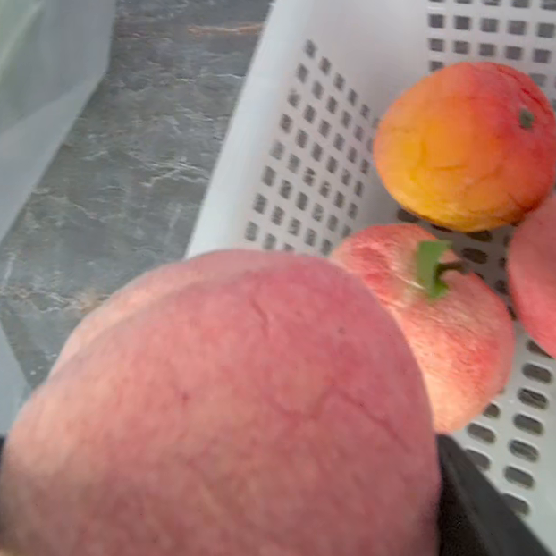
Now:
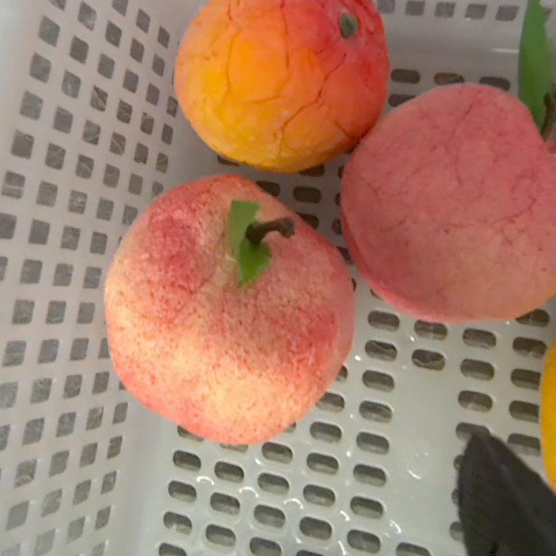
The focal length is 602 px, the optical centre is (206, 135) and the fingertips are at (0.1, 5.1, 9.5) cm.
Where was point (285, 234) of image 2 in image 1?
[462, 273]
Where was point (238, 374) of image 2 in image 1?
[417, 371]
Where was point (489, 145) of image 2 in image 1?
out of view
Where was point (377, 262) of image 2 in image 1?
[537, 310]
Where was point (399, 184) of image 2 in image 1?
out of view
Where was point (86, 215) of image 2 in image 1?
[298, 238]
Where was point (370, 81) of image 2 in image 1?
[541, 164]
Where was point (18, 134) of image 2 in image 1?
[267, 168]
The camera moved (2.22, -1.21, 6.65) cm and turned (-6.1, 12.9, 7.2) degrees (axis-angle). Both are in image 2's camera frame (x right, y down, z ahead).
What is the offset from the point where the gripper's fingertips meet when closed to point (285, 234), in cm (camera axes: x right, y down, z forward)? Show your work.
Same point in image 1: (462, 273)
Lens distortion: small, but non-square pixels can throw off triangulation
Depth by eye ≈ 16.4 cm
Right of the camera ≈ 2.1 cm
Down from the camera ≈ 2.5 cm
From the fingertips = (right, down, depth) - fingertips = (2.1, 2.5, 16.4) - (0.1, 5.1, 9.5) = (2.0, -2.6, 6.9) cm
Would the fingertips close on that exact spot? no
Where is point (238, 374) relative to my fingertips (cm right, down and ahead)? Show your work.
Same point in image 1: (417, 371)
Lens distortion: small
Corrected for the turn = (417, 371) rotated by (6.1, -12.9, -7.2) degrees = (291, 272)
Parallax in y = 272 - 374 = -102 px
Pixels from centre = 272 - 135 = 137 px
Depth = (focal length × move down - pixels from centre × move ahead) / parallax = (602 × (-1.21) - 137 × 6.65) / (-102) = (-728.42 - 911.05) / (-102) = -1639.47 / (-102) = 16.1 cm
Right of the camera ≈ 0.8 cm
Down from the camera ≈ 6.0 cm
From the fingertips = (right, down, depth) - fingertips = (0.8, 6.0, 16.1) - (0.1, 5.1, 9.5) = (0.7, 0.9, 6.6) cm
Would the fingertips close on that exact spot? no
